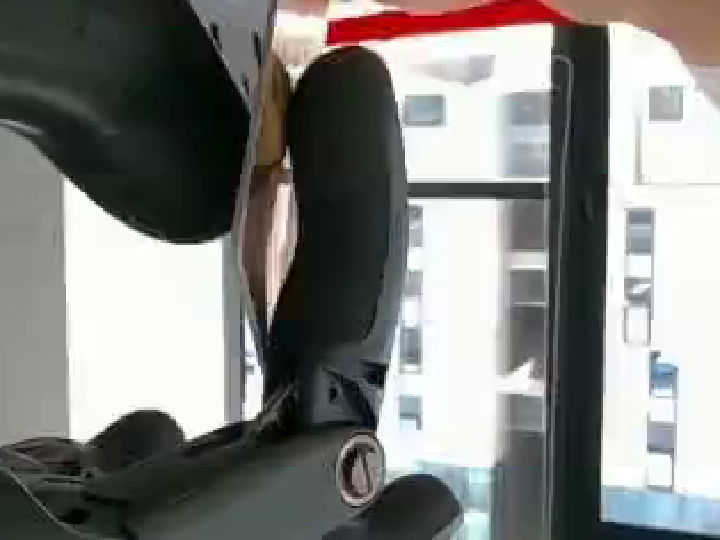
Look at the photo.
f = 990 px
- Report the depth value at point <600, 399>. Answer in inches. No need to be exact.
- 132 in
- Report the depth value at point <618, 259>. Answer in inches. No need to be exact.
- 132 in
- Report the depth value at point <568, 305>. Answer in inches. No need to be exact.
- 131 in
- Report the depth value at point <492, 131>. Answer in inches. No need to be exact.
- 140 in
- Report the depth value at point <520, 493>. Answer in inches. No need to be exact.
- 140 in
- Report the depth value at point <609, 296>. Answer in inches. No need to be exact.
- 132 in
